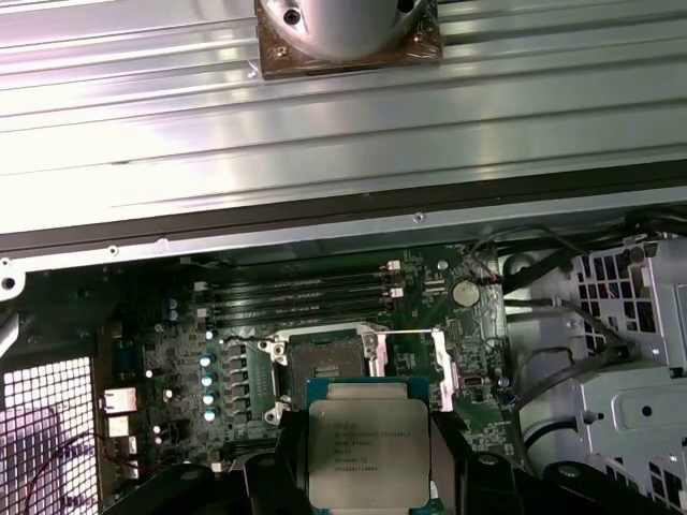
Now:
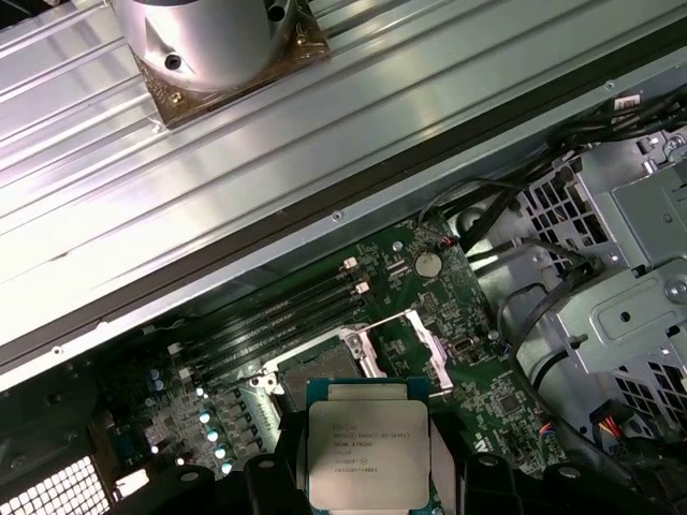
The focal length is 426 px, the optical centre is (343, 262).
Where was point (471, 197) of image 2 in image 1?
[529, 244]
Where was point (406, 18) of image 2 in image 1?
[523, 52]
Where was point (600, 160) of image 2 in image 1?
[674, 253]
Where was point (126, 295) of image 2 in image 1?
[195, 221]
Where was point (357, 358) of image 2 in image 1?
[367, 358]
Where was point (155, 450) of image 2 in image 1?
[149, 374]
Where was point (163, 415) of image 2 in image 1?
[167, 345]
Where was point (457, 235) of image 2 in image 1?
[502, 275]
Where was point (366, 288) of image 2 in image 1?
[400, 294]
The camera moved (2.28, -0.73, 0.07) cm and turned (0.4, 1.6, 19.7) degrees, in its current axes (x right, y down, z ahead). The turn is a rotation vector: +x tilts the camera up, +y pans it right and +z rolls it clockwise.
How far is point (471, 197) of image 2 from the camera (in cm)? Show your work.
Same point in image 1: (529, 244)
Lens distortion: small
Without the rotation = (529, 244) rotated by (-0.4, -1.6, -19.7) degrees = (499, 188)
Parallax in x = 499 - 471 = 28 px
Pixels from centre = 499 - 343 = 156 px
Depth = (focal length · move right - pixels from centre · move ahead) / parallax = (426 · 2.28 - 156 · 0.07) / 28 = (971.28 - 10.92) / 28 = 960.36 / 28 = 34.3 cm
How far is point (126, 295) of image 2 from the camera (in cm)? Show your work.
Same point in image 1: (195, 221)
Lens distortion: small
Without the rotation = (195, 221) rotated by (-0.4, -1.6, -19.7) degrees = (177, 278)
Parallax in x = 177 - 126 = 51 px
Pixels from centre = 177 - 343 = -166 px
Depth = (focal length · move right - pixels from centre · move ahead) / parallax = (426 · 2.28 - (-166) · 0.07) / 51 = (971.28 - (-11.62)) / 51 = 982.9 / 51 = 19.3 cm
